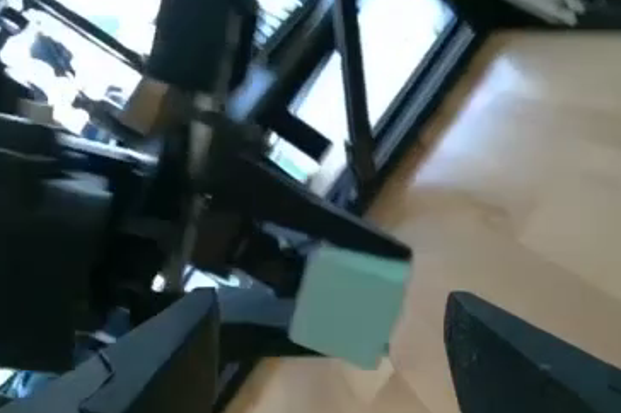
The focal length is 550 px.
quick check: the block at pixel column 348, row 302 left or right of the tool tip right
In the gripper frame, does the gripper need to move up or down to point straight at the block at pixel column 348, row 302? down
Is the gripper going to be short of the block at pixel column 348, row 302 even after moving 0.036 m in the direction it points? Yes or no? yes
